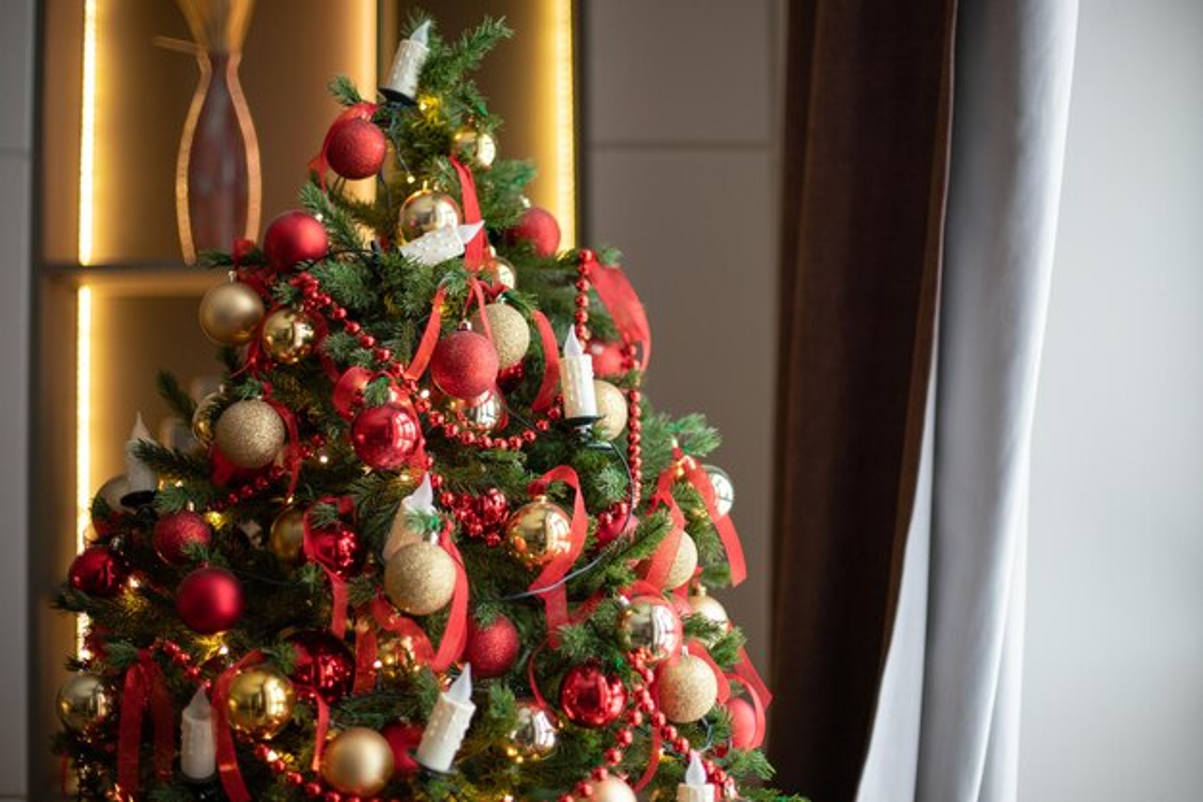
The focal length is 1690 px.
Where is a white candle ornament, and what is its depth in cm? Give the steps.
Location: (448, 724)
Edges: (429, 768), (471, 664)
Size in pixels = sqrt((471 - 429)^2 + (768 - 664)^2) = 112 px
Physical size ≈ 8.9 cm
Distance from the camera = focal length * physical size / size in pixels = 1690 * 8.9 / 112 = 134.3 cm
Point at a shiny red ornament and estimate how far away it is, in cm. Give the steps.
Location: (321, 666)
Edges: (304, 629), (339, 699)
Size in pixels = sqrt((339 - 304)^2 + (699 - 629)^2) = 78 px
Physical size ≈ 6.7 cm
Distance from the camera = focal length * physical size / size in pixels = 1690 * 6.7 / 78 = 145.2 cm
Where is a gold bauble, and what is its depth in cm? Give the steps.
Location: (260, 701)
Edges: (254, 737), (270, 666)
Size in pixels = sqrt((270 - 254)^2 + (737 - 666)^2) = 73 px
Physical size ≈ 6.0 cm
Distance from the camera = focal length * physical size / size in pixels = 1690 * 6.0 / 73 = 138.9 cm
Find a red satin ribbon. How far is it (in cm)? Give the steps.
Location: (329, 570)
Edges: (323, 499), (337, 637)
Size in pixels = sqrt((337 - 323)^2 + (637 - 499)^2) = 139 px
Physical size ≈ 12.1 cm
Distance from the camera = focal length * physical size / size in pixels = 1690 * 12.1 / 139 = 147.1 cm
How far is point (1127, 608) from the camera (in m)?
1.658
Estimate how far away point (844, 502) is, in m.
1.875
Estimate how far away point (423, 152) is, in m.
1.566
